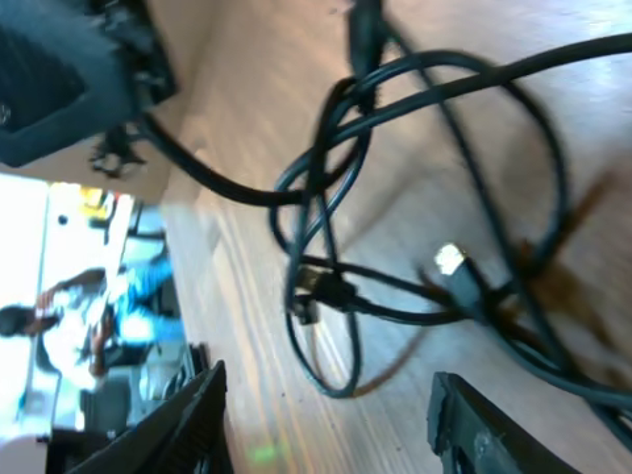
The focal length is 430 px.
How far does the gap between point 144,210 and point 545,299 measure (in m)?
2.432

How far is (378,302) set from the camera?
25.4cm

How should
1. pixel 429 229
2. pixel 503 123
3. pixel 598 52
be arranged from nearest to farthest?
pixel 598 52
pixel 503 123
pixel 429 229

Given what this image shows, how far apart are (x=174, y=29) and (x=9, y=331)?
241.1 cm

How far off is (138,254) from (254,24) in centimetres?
220.3

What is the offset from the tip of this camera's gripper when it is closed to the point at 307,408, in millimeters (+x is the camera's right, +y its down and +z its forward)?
(-10, 90, 215)

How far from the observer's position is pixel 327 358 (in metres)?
0.294

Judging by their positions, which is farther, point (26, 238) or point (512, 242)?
point (26, 238)

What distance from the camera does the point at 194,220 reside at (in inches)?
24.29

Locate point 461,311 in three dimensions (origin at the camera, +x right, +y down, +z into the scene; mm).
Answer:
(69, 35, 199)

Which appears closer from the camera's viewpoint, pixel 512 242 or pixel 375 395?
pixel 512 242

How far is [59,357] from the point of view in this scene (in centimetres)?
243.2

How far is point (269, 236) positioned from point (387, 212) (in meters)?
0.164

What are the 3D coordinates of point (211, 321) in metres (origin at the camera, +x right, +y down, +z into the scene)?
(-0.123, 0.101, 0.511)

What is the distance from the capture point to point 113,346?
2.368m

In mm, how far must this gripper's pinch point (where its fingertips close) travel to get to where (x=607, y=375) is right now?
111

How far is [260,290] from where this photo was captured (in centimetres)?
40.1

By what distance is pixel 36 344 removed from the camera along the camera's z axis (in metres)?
2.603

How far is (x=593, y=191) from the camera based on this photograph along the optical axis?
154mm

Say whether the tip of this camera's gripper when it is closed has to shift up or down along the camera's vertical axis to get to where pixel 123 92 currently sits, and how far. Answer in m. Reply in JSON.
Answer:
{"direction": "up", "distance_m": 0.067}

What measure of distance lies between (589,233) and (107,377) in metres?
2.930

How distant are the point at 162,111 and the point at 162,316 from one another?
1.820 metres

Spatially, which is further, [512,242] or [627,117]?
[512,242]

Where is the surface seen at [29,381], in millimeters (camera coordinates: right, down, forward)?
(-2005, 1012, 3050)

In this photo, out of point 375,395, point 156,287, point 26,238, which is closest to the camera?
point 375,395

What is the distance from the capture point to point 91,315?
2.428 metres

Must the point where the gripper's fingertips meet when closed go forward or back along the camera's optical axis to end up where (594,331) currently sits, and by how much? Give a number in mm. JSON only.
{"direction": "forward", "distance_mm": 55}
